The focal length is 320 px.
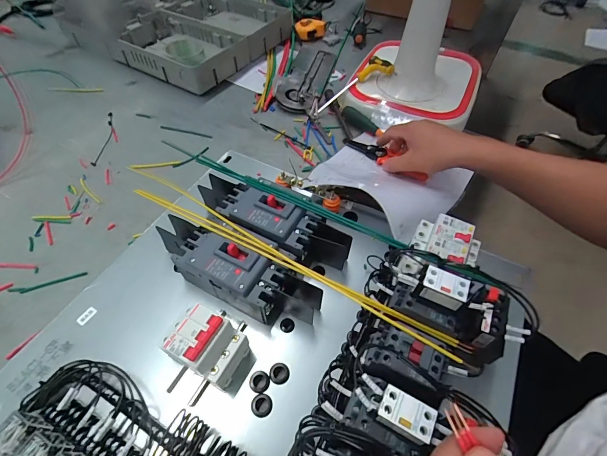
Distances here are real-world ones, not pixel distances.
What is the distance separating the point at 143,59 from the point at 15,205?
0.408 metres

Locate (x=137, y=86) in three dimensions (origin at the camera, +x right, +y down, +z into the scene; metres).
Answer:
(-0.375, -0.319, 0.730)

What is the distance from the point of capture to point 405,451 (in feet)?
0.840

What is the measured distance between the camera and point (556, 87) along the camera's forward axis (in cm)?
114.5

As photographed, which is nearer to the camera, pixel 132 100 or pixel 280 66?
pixel 132 100

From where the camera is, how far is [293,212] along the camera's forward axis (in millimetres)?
414

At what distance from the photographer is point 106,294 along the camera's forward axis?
42.0 centimetres

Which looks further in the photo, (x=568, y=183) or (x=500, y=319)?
(x=568, y=183)

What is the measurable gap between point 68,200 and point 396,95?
60.3 centimetres

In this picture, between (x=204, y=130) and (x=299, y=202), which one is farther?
(x=204, y=130)

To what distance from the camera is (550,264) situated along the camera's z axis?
115.7cm

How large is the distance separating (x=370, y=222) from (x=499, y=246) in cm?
92.9

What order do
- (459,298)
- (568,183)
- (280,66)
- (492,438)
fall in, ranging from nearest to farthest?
(492,438) → (459,298) → (568,183) → (280,66)

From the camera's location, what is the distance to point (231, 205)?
431 millimetres

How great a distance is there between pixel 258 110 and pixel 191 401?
539 millimetres

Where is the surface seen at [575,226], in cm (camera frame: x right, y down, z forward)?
(34.8, -0.2, 41.4)

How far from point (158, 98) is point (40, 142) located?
0.233 metres

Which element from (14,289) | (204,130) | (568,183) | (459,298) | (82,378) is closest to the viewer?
(459,298)

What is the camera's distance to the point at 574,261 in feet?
3.727

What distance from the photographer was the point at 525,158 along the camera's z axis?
16.50 inches

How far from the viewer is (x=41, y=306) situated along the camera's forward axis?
425mm

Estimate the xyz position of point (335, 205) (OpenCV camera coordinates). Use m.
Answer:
(0.047, -0.033, 0.479)

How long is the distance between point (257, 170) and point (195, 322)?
0.998 ft
